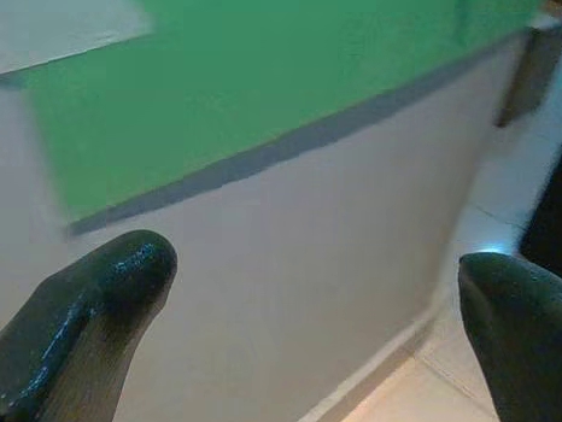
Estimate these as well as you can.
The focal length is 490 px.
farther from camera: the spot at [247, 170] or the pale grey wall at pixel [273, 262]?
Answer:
The pale grey wall at pixel [273, 262], it's more distant.
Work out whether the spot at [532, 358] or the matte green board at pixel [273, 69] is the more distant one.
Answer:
The matte green board at pixel [273, 69] is the farther one.
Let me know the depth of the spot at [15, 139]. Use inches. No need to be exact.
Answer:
Somewhere near 10 in.
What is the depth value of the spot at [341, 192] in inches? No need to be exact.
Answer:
The depth is 19 in.
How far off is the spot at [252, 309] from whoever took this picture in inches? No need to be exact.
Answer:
The spot at [252, 309] sits about 19 in away.
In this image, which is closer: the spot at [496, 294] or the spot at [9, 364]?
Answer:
The spot at [9, 364] is closer to the camera.
